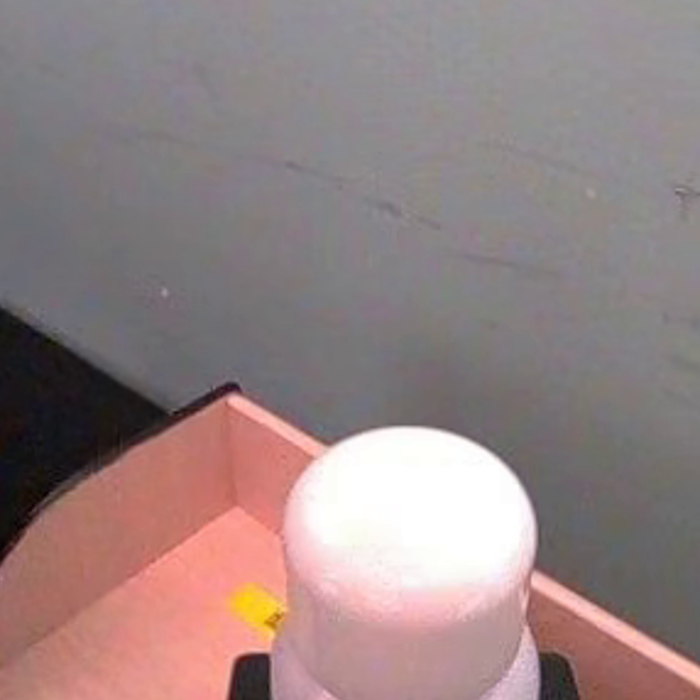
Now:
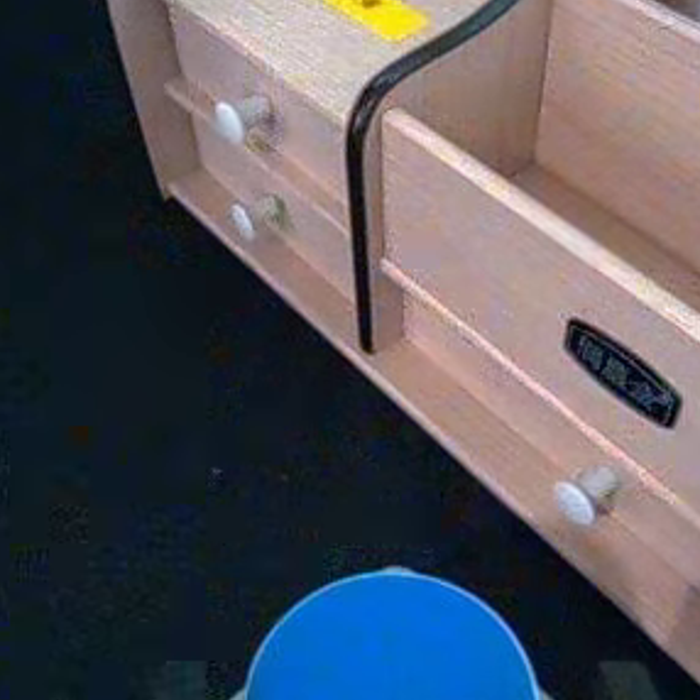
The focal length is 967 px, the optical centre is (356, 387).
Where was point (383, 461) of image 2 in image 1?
out of view
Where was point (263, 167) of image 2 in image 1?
out of view
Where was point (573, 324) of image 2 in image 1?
out of view
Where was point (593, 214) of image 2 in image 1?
out of view
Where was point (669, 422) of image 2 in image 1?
out of view
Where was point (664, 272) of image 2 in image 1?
out of view
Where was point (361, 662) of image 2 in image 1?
out of view
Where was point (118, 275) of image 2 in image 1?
out of view
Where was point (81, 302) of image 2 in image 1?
out of view
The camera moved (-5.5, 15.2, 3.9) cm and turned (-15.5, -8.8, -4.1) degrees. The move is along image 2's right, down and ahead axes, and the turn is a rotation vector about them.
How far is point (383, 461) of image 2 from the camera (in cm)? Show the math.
Same point in image 1: out of view, so can't triangulate
Estimated depth ≈ 27.0 cm
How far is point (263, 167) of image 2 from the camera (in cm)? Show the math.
Same point in image 1: out of view, so can't triangulate
Estimated depth ≈ 28.6 cm
